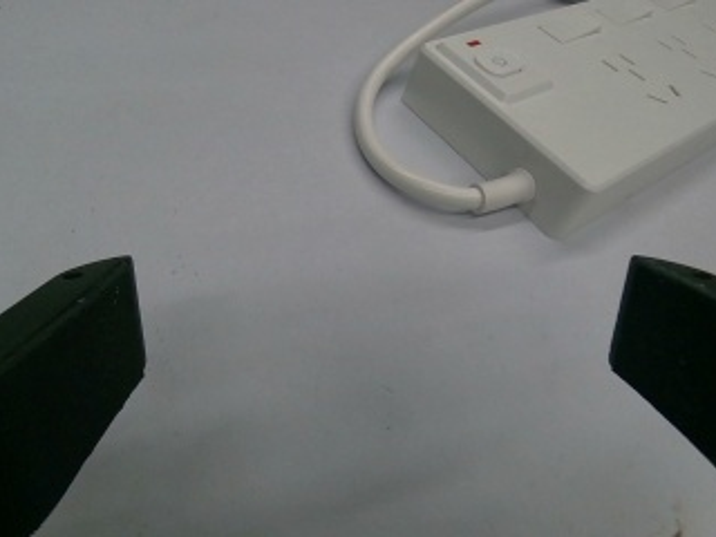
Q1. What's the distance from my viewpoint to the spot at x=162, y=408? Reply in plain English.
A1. Roughly 11.6 centimeters from the viewpoint.

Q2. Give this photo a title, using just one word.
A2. Electricity

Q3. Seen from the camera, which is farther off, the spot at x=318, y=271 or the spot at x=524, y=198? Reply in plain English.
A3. The farther one is the spot at x=524, y=198.

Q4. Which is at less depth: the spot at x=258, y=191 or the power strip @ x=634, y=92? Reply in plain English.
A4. The spot at x=258, y=191 is in front.

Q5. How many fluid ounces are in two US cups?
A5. There are 16 US fluid ounces in two US cups.

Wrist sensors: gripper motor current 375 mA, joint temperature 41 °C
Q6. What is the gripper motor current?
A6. 375 mA

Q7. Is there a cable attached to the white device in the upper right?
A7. Yes, a white cable comes out of its end.

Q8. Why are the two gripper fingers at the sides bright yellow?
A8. They aren't yellow; the gripper fingers are black or very dark.

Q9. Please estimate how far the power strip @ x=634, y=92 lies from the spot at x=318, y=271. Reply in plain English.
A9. Around 14.5 centimeters.

